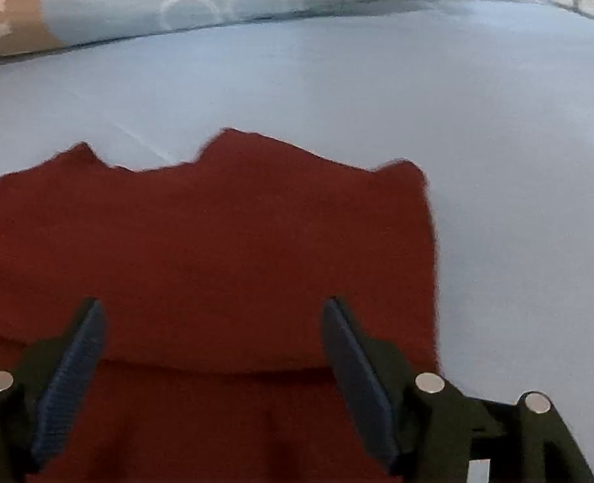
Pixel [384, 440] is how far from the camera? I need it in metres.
The depth is 0.075 metres.

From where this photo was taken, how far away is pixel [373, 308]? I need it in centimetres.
Somewhere near 23.3 centimetres.

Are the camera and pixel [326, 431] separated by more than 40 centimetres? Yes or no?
No

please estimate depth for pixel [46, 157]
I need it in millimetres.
Depth: 350 millimetres.

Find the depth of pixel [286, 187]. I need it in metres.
Estimated at 0.296 metres.

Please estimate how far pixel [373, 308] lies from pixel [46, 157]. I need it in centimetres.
34.5 centimetres

